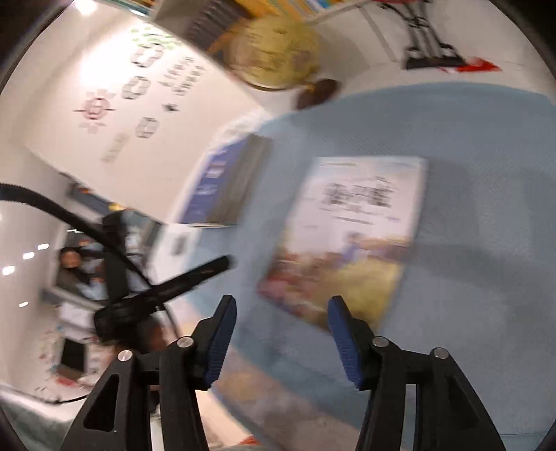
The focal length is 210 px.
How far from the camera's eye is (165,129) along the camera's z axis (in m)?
1.34

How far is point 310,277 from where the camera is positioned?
0.25 m

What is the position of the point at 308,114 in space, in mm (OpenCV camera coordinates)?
(63, -284, 411)

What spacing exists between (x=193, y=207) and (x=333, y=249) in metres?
0.34

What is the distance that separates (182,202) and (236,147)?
45.5cm

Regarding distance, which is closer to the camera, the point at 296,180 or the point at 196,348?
the point at 196,348

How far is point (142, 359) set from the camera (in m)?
0.07

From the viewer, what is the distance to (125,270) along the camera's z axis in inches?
7.25

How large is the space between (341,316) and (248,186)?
0.37 metres

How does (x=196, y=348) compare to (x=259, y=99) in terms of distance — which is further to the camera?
(x=259, y=99)

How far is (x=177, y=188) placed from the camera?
151.2 cm

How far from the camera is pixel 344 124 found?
1.045ft

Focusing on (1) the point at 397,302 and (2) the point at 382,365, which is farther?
(1) the point at 397,302

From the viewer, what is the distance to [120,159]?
1173 mm

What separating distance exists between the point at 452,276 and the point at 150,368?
0.723ft

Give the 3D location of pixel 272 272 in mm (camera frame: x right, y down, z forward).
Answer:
(-10, 41, 292)

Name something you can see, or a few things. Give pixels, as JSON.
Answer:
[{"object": "person", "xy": [74, 267]}]

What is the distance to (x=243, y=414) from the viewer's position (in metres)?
0.22
